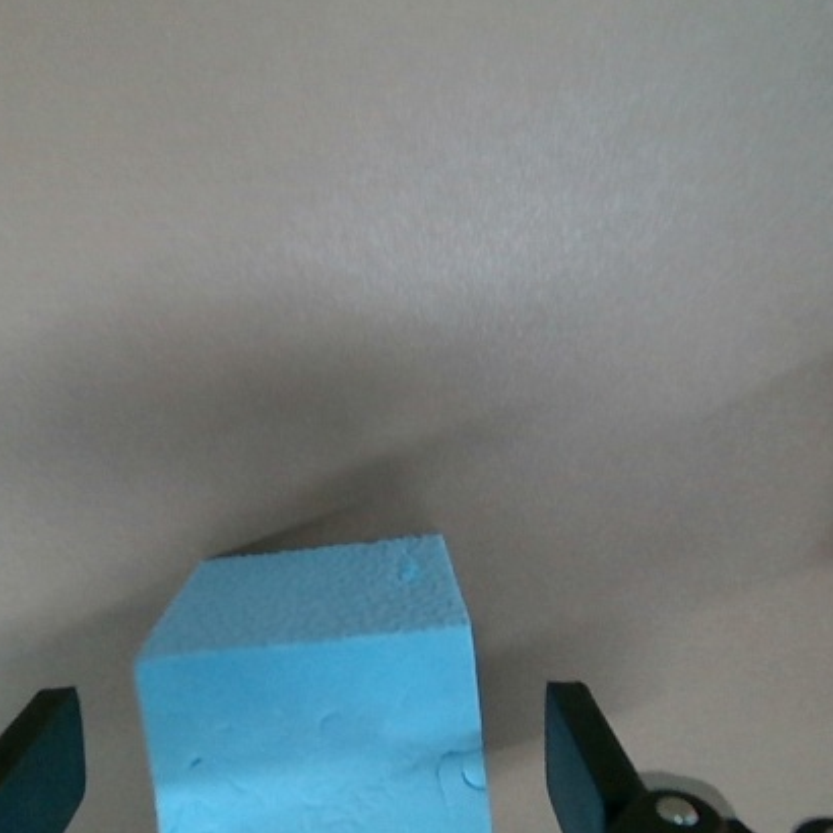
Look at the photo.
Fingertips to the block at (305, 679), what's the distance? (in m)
0.029
